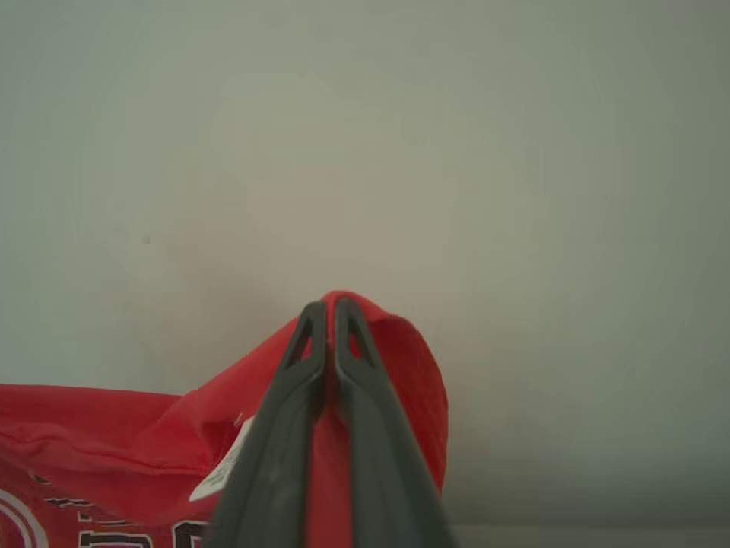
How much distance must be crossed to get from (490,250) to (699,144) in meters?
0.19

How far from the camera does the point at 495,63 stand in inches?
12.49

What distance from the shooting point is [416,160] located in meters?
0.36

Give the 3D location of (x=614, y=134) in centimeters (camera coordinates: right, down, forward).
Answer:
(21.2, -11.8, 32.2)

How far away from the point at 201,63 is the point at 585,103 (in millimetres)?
361

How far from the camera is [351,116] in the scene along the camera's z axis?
1.158ft

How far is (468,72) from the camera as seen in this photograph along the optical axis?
323 mm

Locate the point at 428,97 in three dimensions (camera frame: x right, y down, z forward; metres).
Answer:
(0.057, -0.157, 0.336)

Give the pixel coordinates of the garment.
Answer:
(87, 434)

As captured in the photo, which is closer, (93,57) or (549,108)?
(549,108)

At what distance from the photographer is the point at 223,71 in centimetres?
36.1

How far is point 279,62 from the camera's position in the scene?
0.35m

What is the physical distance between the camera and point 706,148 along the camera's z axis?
31.5cm

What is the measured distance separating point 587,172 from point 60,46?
54.6 centimetres

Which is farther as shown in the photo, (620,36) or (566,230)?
(566,230)

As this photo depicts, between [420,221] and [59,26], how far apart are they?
0.43m

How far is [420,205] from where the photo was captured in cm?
37.4
